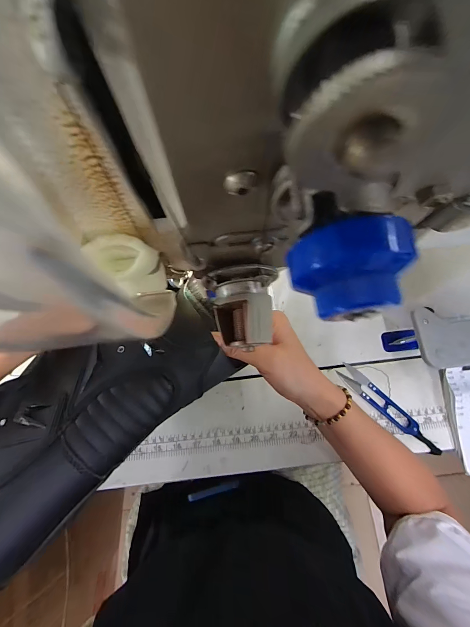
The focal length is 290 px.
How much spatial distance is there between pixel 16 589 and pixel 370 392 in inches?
28.32

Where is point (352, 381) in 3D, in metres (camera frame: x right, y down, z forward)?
(0.164, 0.095, 0.408)

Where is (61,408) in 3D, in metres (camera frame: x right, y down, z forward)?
(-0.121, 0.066, 0.203)

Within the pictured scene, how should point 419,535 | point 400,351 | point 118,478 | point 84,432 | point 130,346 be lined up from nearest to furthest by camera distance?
1. point 84,432
2. point 130,346
3. point 419,535
4. point 118,478
5. point 400,351

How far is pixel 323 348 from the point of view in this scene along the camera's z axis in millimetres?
423

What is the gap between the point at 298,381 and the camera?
23.9 cm

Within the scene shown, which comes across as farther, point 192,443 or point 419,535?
point 192,443

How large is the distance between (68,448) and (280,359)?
0.519ft

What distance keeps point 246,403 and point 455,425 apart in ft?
0.903

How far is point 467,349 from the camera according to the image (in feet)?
1.053

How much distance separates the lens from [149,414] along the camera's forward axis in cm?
21.0

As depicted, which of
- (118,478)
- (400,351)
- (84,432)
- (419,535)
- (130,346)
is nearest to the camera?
(84,432)

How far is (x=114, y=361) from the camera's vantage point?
0.219 meters

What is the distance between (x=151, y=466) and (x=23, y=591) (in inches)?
18.76

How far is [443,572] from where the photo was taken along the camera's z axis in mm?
226

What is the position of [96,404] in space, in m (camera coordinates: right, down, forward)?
(-0.096, 0.063, 0.201)

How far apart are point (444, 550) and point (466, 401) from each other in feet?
0.668

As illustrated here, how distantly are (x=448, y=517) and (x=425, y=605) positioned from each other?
0.108 m

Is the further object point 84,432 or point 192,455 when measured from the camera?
point 192,455

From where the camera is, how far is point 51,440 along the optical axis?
0.186 metres

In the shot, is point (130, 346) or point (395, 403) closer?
point (130, 346)

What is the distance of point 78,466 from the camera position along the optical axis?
0.603ft

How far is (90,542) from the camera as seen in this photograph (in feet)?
2.425
